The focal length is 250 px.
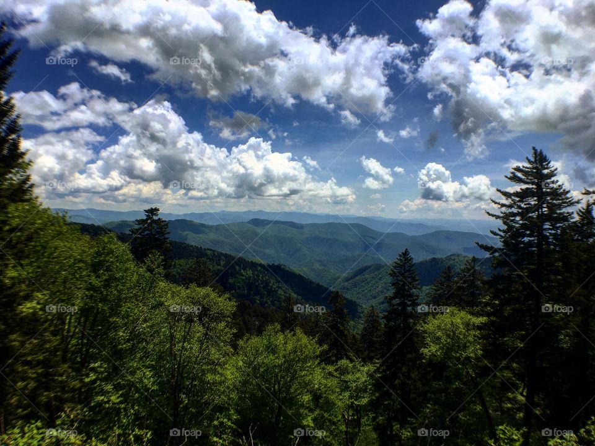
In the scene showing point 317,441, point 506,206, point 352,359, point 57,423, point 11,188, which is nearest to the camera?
point 57,423

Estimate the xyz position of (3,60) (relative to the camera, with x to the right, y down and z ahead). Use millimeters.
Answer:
(-20787, -11500, 17594)

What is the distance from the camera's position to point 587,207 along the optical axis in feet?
67.0

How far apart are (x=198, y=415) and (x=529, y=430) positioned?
75.9ft

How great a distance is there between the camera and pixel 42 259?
1472cm

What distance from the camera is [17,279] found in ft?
43.1

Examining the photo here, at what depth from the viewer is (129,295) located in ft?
71.1

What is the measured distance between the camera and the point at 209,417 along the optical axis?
20781mm

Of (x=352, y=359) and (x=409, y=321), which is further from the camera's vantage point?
(x=352, y=359)

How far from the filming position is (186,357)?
806 inches

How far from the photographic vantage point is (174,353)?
2023 cm

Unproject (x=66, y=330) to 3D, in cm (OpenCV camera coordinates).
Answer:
(-1735, 808, 1870)

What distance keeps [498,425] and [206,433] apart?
2320cm

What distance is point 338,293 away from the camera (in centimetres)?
3916

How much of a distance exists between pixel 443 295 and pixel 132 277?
4387 cm

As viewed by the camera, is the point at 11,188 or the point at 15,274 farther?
the point at 11,188

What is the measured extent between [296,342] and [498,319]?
17810mm

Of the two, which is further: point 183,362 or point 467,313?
point 467,313

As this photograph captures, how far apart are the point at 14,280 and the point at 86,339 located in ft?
30.1

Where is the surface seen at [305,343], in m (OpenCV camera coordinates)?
(0.89, 12.77, 26.36)

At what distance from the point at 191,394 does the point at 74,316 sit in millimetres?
11036

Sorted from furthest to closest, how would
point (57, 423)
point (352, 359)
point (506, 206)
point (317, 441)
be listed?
point (352, 359) > point (317, 441) > point (506, 206) > point (57, 423)

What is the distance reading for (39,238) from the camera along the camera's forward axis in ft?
49.4
